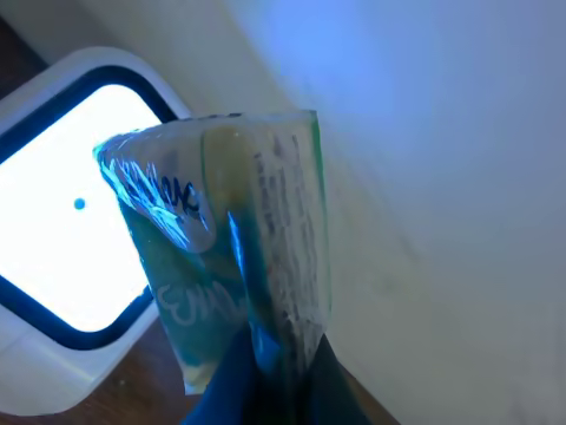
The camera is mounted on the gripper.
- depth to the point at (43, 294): 124 millimetres
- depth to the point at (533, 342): 257 millimetres
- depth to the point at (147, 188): 79 millimetres
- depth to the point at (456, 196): 193 millimetres
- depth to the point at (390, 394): 397 millimetres
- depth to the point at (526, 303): 232 millimetres
